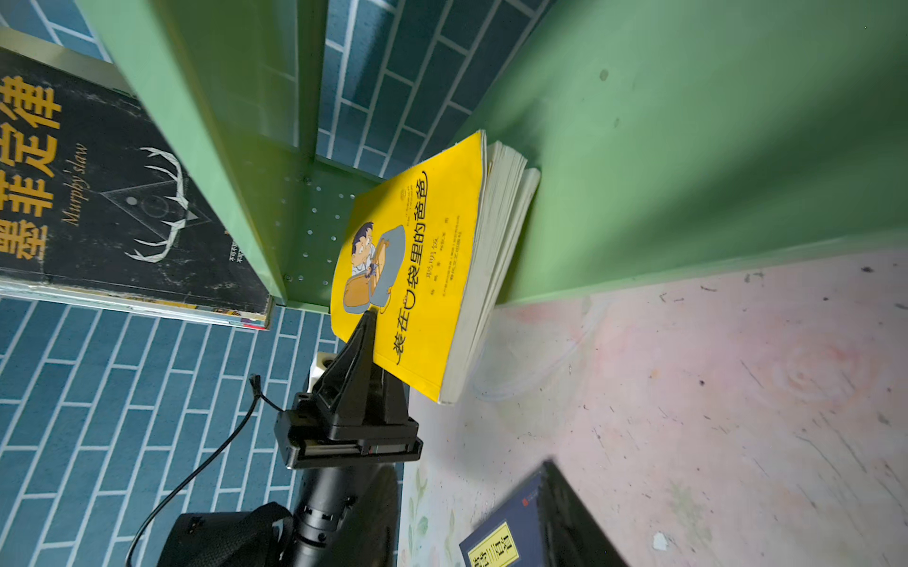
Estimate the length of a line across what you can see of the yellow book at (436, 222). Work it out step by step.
Actual size ~ 14.9 cm
Opposite edges: (385, 368), (465, 139)
Size in the image = sqrt((465 - 385)**2 + (368 - 139)**2) = 243 px
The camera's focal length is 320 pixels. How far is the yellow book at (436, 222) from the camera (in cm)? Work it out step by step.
Distance = focal length * actual size / size in the image = 320 * 14.9 / 243 = 19.6 cm
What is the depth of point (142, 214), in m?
0.285
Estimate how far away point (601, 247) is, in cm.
15.1
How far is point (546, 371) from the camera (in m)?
0.351
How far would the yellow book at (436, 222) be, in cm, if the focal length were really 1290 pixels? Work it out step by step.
Distance = focal length * actual size / size in the image = 1290 * 14.9 / 243 = 79.1 cm
